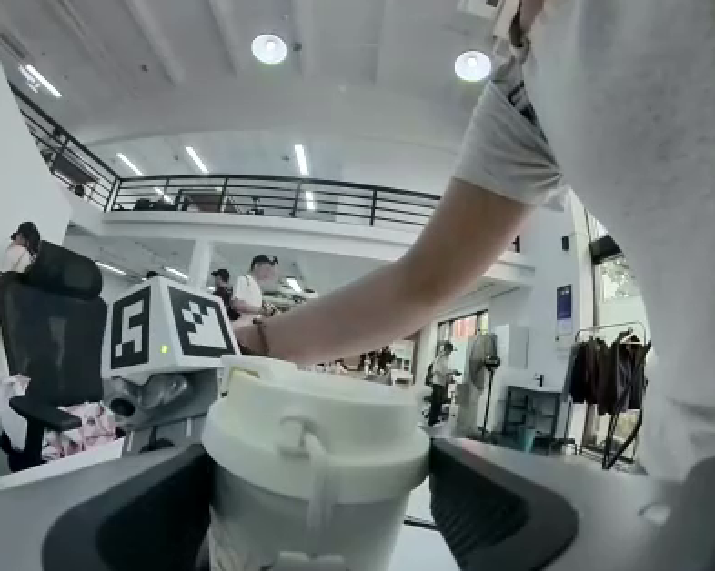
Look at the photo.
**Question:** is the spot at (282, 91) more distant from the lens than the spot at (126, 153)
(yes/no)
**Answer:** No

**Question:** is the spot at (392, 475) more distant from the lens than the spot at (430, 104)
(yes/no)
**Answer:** No

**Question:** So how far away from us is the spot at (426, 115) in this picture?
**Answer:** 5.12 m

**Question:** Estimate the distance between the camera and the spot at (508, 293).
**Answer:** 4.81 m

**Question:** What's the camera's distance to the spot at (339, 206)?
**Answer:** 4.64 m

